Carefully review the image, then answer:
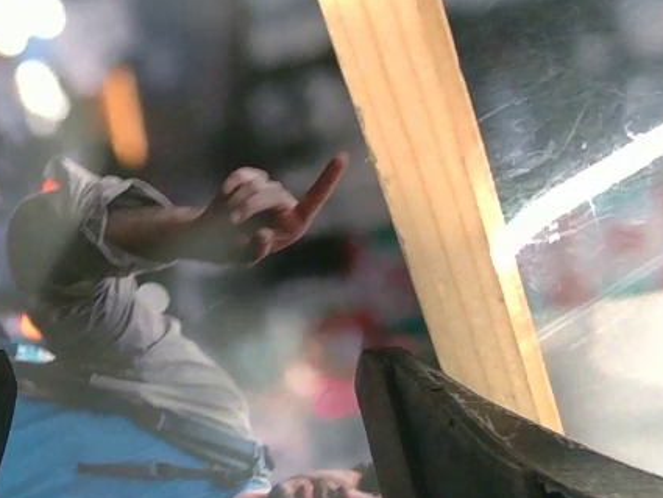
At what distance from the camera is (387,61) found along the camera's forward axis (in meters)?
0.130

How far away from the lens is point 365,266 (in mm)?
148

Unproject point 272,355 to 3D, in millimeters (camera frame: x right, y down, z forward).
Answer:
(-14, 25, 156)

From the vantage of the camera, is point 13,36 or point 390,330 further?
point 390,330

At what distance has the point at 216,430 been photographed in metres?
0.164

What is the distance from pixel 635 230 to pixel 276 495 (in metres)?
0.103

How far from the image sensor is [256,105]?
0.136 meters

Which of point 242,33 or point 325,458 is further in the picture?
point 325,458

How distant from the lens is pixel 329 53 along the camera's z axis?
0.431 ft

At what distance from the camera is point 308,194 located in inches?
5.61

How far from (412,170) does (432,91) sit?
0.054 feet

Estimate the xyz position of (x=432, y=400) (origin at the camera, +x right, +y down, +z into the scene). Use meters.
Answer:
(0.016, 0.025, 0.116)

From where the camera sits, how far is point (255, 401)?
161 mm

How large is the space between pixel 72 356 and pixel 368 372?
0.237 feet

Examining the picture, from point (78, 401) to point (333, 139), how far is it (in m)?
0.092

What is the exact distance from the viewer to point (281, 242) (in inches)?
5.76

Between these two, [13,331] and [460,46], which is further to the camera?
[13,331]

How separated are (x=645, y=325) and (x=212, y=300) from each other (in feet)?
0.301

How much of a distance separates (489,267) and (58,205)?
94 mm

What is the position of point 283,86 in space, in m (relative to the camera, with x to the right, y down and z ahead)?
(-0.010, -0.032, 0.134)

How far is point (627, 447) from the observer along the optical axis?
6.35 inches
